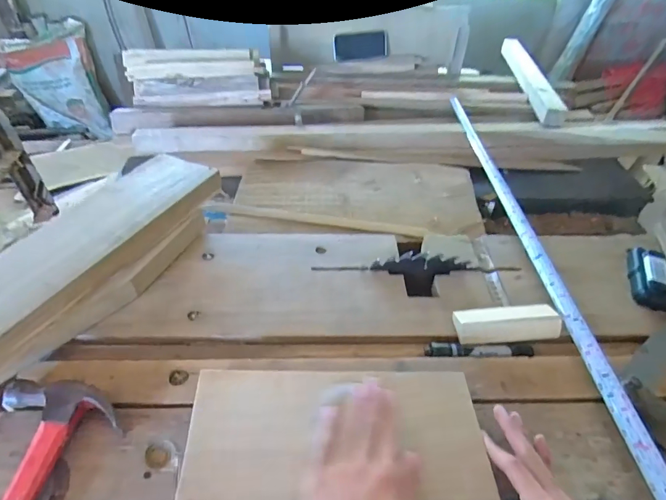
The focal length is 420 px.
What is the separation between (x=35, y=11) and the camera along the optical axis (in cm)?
205.8

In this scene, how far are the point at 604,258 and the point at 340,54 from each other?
2.875 ft

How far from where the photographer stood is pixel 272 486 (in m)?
0.360

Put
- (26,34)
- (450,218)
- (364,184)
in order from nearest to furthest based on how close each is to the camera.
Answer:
(450,218) → (364,184) → (26,34)

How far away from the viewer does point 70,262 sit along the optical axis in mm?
496

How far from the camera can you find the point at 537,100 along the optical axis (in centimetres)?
99.6

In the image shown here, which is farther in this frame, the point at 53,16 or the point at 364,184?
the point at 53,16

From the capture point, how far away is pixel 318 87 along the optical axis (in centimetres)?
112.6

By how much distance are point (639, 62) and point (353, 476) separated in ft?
7.923

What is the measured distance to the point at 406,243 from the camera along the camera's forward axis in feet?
2.266

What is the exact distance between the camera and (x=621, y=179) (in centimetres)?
86.2

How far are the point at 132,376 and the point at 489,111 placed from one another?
1.021 m

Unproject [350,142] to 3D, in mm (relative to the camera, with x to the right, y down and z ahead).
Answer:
(37, -227, 881)

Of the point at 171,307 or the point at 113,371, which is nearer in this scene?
the point at 113,371

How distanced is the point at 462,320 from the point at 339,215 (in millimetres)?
310

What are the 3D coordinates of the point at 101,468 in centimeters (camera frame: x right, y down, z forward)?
(-22.3, 21.0, 40.2)

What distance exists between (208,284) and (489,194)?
556 mm

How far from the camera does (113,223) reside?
55.0cm

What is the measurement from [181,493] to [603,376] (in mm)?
448

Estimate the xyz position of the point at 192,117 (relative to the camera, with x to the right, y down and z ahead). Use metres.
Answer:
(-0.332, -0.313, 0.987)

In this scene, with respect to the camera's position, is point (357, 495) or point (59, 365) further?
point (59, 365)

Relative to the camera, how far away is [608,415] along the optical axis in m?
0.449

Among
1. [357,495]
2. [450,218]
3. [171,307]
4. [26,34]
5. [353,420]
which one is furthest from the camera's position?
[26,34]
